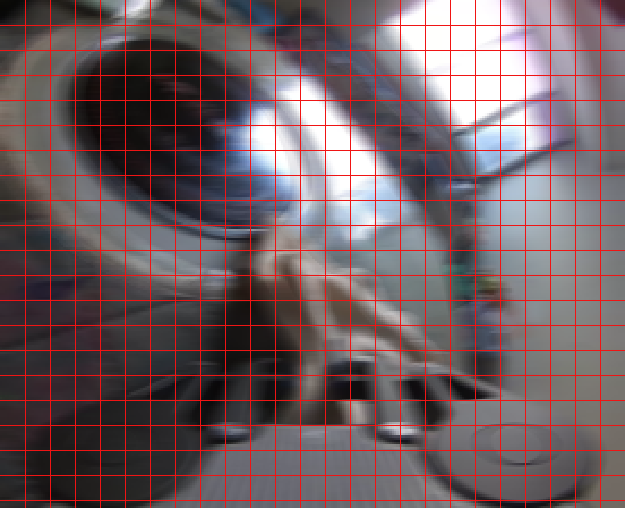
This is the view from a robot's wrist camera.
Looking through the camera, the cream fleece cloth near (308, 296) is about 15 cm away.
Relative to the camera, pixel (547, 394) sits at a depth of 140 cm.
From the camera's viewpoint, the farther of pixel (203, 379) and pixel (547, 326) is pixel (547, 326).
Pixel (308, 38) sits 122 cm from the camera.
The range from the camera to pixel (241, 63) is 28 cm.
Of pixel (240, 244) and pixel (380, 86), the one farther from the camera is pixel (380, 86).
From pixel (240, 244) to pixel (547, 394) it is 222 cm.
